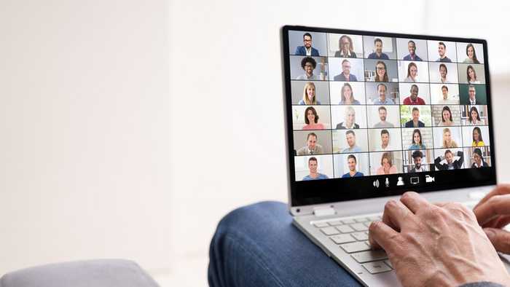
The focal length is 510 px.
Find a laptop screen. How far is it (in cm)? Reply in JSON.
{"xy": [385, 113], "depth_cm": 68.6}
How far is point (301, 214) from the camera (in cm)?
66.6
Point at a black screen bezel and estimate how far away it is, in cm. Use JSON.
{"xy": [368, 181], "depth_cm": 68.3}
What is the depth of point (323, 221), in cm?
66.7
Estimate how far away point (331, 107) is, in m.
0.666
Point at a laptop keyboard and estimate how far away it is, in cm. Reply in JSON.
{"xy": [356, 241], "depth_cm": 60.7}
